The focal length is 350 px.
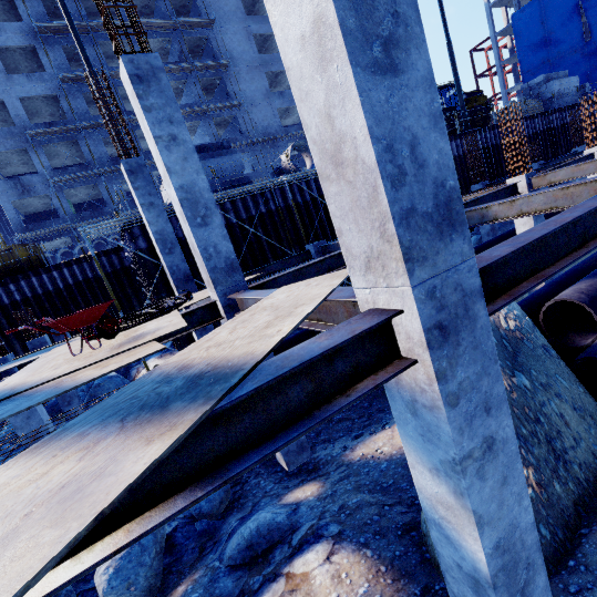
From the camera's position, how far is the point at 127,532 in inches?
63.8

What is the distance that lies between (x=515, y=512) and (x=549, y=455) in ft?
7.74

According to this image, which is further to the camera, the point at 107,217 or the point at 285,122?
the point at 285,122

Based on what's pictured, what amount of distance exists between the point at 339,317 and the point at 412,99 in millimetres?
2049

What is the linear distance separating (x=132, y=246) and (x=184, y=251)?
6.51 ft

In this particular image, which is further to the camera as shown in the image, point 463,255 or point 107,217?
point 107,217

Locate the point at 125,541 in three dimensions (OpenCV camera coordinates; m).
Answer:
(-0.76, 1.08, 1.57)

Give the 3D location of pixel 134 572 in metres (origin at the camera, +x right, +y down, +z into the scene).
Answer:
(-2.88, 4.83, 6.21)

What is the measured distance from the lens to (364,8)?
192 centimetres

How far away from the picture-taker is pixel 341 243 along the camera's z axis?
8.36 ft

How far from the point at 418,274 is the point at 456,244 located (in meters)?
0.39

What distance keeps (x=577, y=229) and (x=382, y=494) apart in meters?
5.16

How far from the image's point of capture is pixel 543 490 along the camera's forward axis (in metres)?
4.05

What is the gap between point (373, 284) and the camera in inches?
94.3

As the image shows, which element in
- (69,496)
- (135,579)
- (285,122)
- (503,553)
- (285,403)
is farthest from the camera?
(285,122)

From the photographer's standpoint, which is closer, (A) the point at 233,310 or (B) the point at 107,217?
(A) the point at 233,310

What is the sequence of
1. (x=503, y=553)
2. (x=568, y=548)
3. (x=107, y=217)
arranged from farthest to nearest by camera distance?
(x=107, y=217)
(x=568, y=548)
(x=503, y=553)

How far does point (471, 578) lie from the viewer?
2.70 metres

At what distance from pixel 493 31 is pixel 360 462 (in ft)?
228

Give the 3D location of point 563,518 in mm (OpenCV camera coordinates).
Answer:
(3193, 2657, 3997)

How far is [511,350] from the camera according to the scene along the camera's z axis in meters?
5.15

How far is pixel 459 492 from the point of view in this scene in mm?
2421

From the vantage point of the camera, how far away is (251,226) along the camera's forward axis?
16877 millimetres
